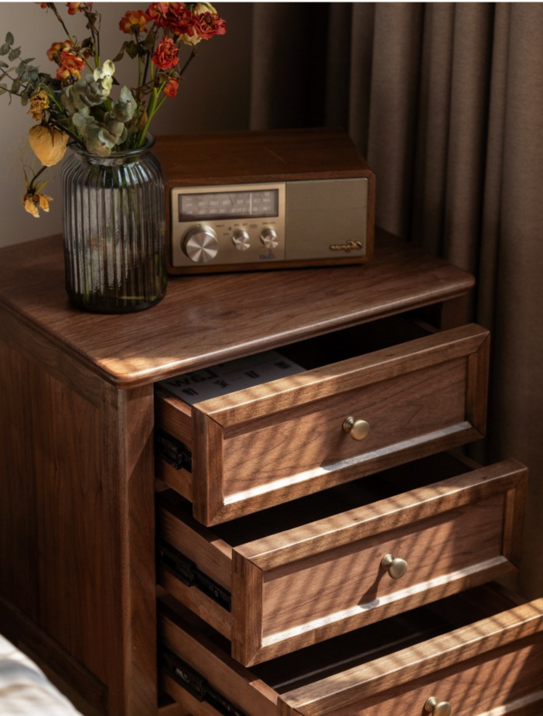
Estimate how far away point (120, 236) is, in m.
2.284
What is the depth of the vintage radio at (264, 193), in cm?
241.0
